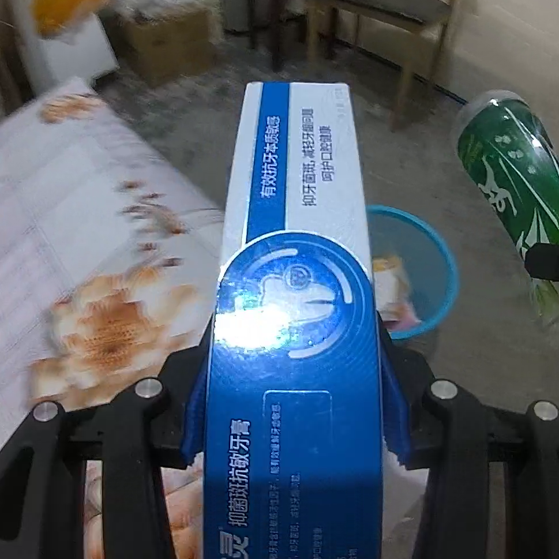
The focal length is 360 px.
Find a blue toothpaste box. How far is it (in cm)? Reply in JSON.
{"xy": [291, 458], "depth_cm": 7.3}
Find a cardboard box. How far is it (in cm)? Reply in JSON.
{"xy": [173, 47], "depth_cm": 112.6}
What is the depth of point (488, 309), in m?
0.703
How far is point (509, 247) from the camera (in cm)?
80.5
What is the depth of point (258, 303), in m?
0.097
